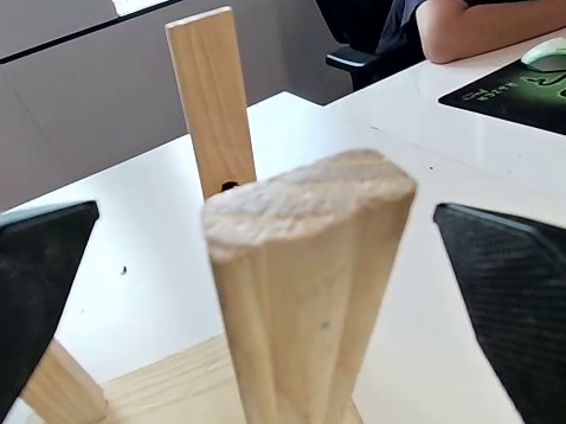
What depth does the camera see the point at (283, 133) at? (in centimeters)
Looks like 64.2 centimeters.
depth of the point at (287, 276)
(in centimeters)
It's 9.8 centimeters away.
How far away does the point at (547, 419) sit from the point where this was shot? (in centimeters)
6.3 centimeters.
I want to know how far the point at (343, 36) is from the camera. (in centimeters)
Its depth is about 139.4 centimeters.
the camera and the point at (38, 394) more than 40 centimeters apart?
no
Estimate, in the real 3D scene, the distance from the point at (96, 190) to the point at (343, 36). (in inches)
roughly 45.2 inches
